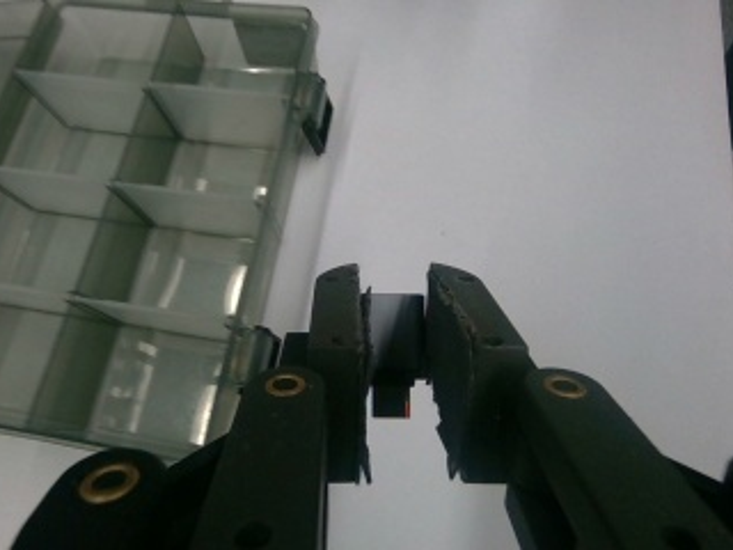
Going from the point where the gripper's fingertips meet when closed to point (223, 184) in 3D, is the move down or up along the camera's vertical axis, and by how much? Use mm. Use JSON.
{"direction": "up", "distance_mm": 52}

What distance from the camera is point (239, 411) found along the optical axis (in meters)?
0.064

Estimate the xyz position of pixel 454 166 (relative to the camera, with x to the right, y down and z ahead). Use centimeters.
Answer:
(4.3, -5.3, 24.3)

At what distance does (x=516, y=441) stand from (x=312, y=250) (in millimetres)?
169

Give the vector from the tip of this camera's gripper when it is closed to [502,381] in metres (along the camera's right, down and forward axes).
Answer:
(0.014, 0.008, -0.039)

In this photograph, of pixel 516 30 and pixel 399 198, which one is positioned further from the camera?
pixel 516 30

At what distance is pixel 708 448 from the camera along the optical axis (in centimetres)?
20.1

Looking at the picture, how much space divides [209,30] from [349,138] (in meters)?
0.085

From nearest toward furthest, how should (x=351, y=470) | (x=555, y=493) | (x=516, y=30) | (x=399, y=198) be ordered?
1. (x=555, y=493)
2. (x=351, y=470)
3. (x=399, y=198)
4. (x=516, y=30)

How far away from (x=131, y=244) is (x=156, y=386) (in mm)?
63

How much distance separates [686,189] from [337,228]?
164 mm

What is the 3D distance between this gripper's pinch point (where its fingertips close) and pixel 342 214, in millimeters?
129

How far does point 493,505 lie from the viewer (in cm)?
19.6

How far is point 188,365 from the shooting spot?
0.212 meters

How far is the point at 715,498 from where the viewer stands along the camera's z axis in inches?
2.29

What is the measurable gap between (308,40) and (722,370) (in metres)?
0.226

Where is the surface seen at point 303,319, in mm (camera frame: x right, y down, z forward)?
(-28, 20, 220)

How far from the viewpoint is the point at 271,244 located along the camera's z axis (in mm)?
212

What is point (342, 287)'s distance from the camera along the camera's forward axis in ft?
0.309

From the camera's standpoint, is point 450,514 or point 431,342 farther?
point 450,514

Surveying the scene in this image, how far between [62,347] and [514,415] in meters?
0.172

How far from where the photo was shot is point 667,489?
0.053 meters

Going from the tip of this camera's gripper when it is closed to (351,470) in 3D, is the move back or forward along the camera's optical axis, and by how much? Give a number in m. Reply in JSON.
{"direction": "back", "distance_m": 0.035}

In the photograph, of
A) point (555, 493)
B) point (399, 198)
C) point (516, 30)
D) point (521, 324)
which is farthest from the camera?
point (516, 30)

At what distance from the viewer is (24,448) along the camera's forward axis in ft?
0.681

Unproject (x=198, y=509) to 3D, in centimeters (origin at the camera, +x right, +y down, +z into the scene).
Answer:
(-2.1, 2.9, 6.1)

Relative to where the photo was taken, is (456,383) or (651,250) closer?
(456,383)
